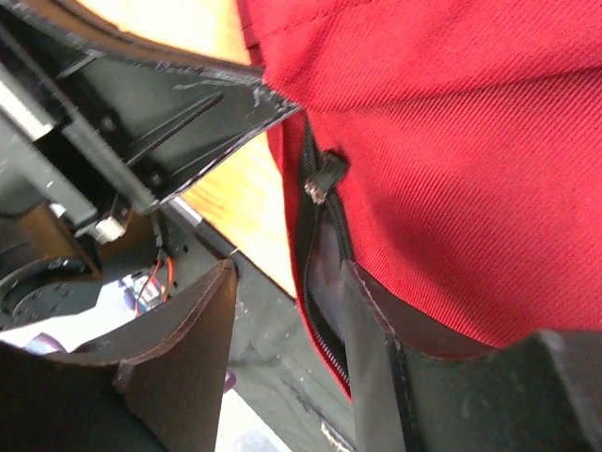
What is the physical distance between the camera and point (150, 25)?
0.288 meters

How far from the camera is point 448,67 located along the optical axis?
0.326 ft

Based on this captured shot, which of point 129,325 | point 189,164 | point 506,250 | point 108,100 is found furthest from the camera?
point 189,164

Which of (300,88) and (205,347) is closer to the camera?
(205,347)

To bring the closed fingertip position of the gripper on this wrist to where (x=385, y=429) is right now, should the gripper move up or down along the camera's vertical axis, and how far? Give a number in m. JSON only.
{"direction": "down", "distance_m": 0.024}

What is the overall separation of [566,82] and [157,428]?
0.111m

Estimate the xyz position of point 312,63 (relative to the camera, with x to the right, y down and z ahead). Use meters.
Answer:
(0.003, -0.046, 0.114)

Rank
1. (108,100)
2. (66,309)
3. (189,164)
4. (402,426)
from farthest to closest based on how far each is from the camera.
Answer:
(66,309), (189,164), (108,100), (402,426)

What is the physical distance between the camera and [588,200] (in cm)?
10.1

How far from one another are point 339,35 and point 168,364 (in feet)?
0.296

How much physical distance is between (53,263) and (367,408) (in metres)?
0.213

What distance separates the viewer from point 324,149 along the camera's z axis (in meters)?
0.168

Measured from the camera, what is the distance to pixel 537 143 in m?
0.103

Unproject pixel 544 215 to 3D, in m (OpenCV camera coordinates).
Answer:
(0.065, -0.003, 0.109)

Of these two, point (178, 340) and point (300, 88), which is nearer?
point (178, 340)

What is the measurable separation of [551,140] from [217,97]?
0.122 m

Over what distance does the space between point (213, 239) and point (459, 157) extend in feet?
0.731

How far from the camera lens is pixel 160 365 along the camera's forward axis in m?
0.067

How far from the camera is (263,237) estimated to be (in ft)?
0.920

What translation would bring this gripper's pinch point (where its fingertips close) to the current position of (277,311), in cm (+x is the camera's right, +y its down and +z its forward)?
(-0.6, 4.3, 13.9)

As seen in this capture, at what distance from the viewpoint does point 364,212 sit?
15.9 centimetres

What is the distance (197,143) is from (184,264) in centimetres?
17.3

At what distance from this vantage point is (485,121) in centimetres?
10.8

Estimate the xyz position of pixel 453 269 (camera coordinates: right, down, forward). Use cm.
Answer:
(5.0, 1.4, 13.4)

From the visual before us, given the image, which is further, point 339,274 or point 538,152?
point 339,274

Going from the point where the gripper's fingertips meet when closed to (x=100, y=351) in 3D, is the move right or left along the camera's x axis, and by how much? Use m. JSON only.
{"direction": "left", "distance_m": 0.023}

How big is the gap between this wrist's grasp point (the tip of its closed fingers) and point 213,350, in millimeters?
46
